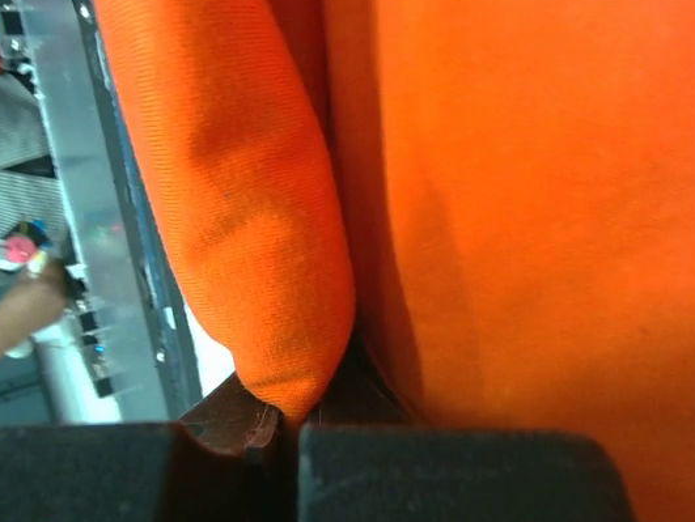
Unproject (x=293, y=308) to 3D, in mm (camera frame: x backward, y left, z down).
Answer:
(-84, 9, 8)

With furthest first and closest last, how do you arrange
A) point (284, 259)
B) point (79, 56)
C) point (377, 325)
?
point (79, 56)
point (377, 325)
point (284, 259)

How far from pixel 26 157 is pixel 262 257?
1.033 m

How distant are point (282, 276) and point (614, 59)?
0.054 metres

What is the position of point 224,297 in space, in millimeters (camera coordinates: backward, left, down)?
(-84, 20, 6)

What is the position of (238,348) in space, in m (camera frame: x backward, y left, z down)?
(-0.088, 0.019, 0.015)

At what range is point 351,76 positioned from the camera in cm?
9.3

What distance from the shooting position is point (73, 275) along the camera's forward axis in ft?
3.010

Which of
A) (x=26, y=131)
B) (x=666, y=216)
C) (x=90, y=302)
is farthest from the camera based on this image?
(x=26, y=131)

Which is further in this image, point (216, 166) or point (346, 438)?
point (216, 166)

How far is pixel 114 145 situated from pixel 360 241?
31.2cm

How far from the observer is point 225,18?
0.249 ft

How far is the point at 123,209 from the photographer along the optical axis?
38.1cm

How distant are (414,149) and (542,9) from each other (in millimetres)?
28

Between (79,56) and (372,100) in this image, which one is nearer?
(372,100)

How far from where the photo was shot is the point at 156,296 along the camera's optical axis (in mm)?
356

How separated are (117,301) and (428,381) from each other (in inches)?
19.60

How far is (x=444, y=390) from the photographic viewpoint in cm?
9.4

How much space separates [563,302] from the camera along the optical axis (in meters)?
0.075

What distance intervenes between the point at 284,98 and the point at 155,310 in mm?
324

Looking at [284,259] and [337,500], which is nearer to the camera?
[337,500]

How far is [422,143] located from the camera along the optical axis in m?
0.084

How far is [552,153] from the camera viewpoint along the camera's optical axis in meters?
0.070
